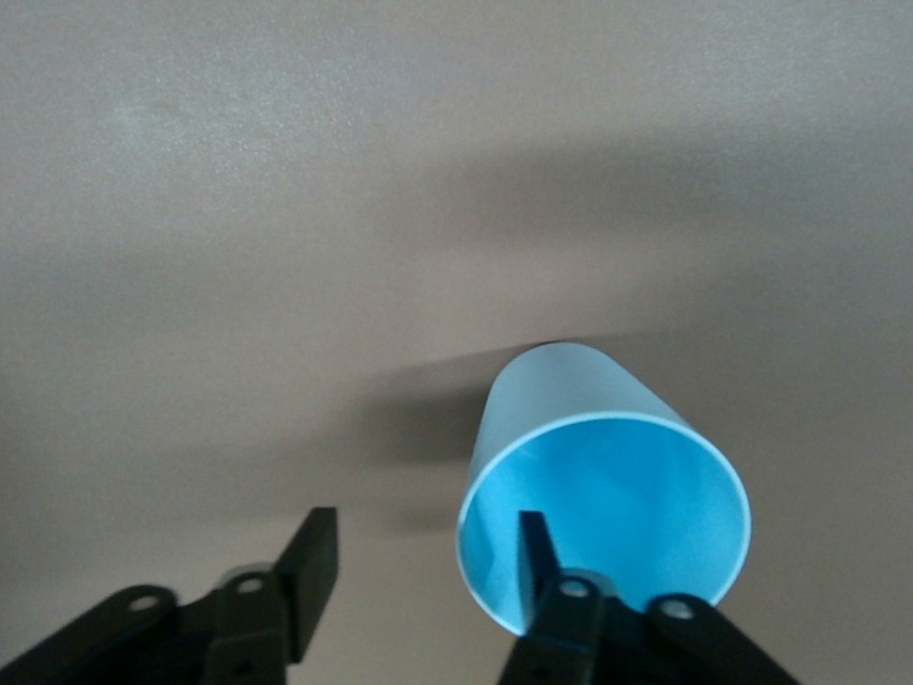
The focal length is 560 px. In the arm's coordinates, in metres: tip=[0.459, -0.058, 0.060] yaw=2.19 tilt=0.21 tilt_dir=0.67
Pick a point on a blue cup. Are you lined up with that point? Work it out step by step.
Blue cup: pixel (642, 503)
Spot straight below the gripper: (433, 449)
Offset right in the image ≈ 0.074 m
Offset up in the image ≈ -0.001 m
Image right, in the arm's axes = (cos(yaw), sin(yaw)) = (cos(2.19), sin(2.19)) = (-0.580, 0.814)
Image up, in the arm's axes = (-sin(yaw), cos(yaw)) = (-0.814, -0.580)
Move = offset right × image right + offset up × image up = 0.074 × (-0.580, 0.814) + (-0.001) × (-0.814, -0.580) = (-0.042, 0.061) m
New position = tip + move = (0.459, -0.058) + (-0.042, 0.061) = (0.417, 0.003) m
Length of the move = √((-0.042)² + 0.061²) = 0.074 m
Lined up (within 0.02 m)? 0.074 ≥ 0.02, so no
